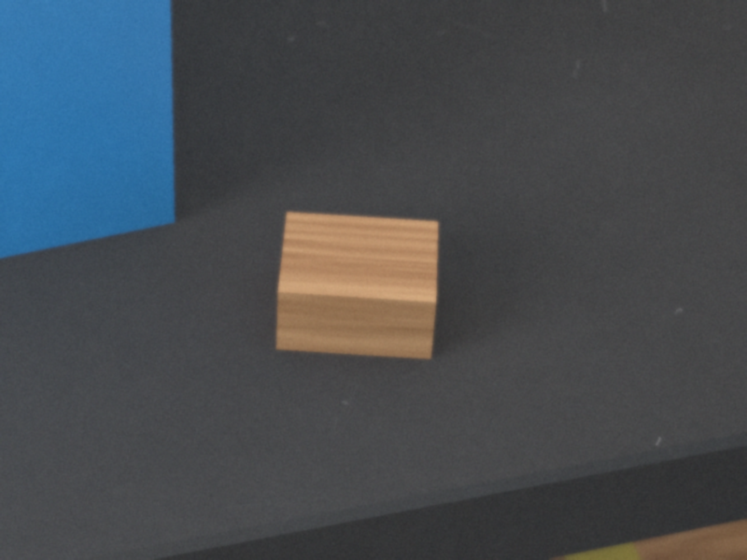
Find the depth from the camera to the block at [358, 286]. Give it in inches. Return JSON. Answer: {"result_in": 18.3}
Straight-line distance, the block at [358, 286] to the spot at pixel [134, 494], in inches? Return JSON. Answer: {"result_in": 2.7}
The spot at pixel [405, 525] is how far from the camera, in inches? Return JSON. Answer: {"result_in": 17.4}
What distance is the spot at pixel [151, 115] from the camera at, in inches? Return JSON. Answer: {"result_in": 18.9}
